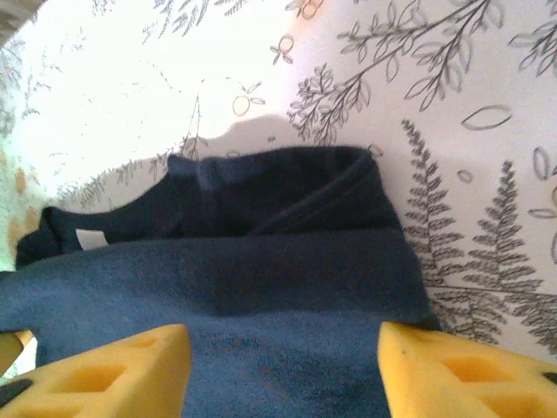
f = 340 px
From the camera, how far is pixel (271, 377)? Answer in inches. 5
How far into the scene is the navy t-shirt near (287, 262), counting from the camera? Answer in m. 0.11
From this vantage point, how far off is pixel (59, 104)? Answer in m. 0.22
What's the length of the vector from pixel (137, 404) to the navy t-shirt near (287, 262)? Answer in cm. 6
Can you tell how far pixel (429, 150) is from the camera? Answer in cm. 9
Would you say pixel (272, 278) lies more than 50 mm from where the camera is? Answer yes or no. Yes.
